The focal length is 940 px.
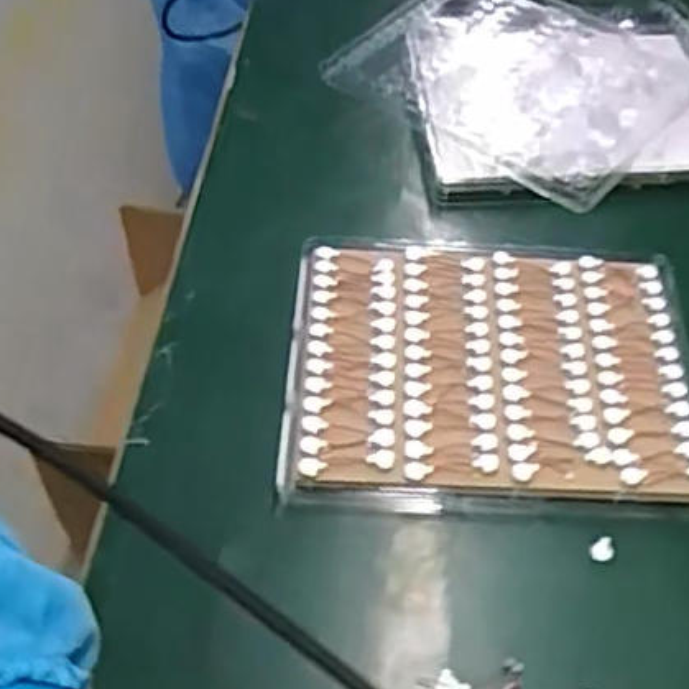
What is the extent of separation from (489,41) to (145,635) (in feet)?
1.500

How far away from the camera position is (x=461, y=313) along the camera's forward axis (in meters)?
0.510

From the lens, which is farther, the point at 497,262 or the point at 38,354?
the point at 38,354

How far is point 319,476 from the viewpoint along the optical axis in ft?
1.472

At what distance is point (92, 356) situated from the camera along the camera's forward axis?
1713 mm

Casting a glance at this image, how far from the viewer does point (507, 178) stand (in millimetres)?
580

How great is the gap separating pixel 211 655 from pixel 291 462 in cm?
9.4

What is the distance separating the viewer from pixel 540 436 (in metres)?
0.462

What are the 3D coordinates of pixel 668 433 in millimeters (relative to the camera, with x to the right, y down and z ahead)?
(162, 45, 463)

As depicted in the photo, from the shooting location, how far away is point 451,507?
0.447 meters

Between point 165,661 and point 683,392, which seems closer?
point 165,661

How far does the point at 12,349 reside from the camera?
5.584 ft

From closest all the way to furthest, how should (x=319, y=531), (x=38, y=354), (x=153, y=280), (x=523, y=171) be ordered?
(x=319, y=531)
(x=523, y=171)
(x=153, y=280)
(x=38, y=354)

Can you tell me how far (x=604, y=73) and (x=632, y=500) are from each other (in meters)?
0.327

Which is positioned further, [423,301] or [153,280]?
[153,280]

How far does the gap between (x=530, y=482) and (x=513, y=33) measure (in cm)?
36.2

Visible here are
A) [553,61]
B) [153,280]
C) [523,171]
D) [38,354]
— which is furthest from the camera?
[38,354]

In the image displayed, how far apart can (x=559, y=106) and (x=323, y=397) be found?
27.2 centimetres

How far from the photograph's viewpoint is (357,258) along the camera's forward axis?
53.7cm

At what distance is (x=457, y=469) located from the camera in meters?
0.447

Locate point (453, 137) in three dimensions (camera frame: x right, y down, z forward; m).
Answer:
(0.069, -0.133, 0.594)

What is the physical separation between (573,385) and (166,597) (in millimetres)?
225

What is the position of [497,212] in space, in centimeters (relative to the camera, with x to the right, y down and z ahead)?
(10.0, -8.6, 60.9)
